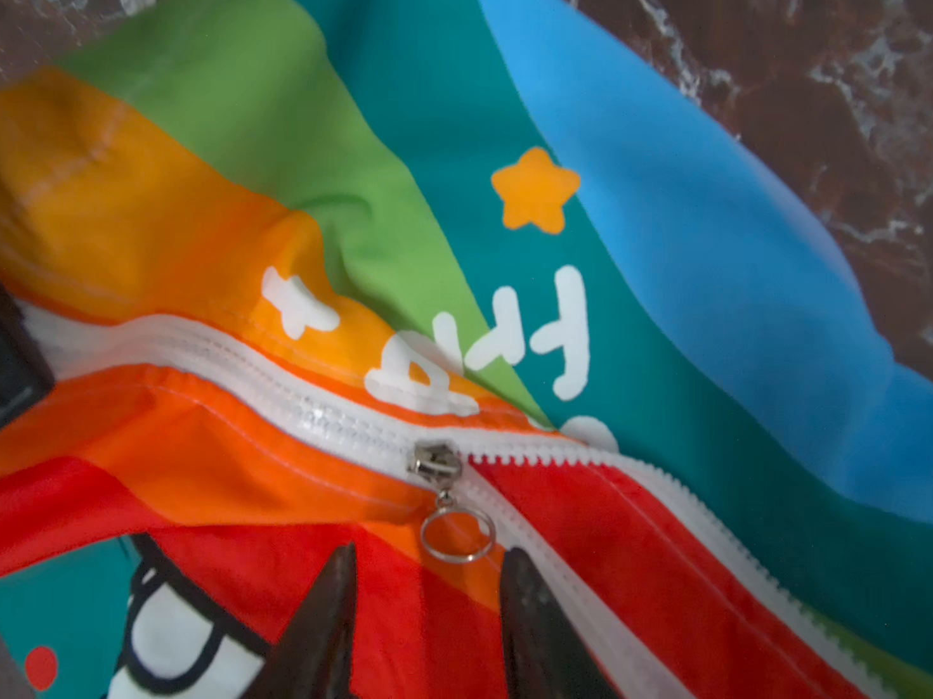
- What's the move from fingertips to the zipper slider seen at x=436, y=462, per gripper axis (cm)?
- 0.4 centimetres right; 1.1 centimetres up; 1.8 centimetres forward
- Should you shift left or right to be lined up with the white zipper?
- Left
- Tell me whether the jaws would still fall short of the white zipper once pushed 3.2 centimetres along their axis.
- No
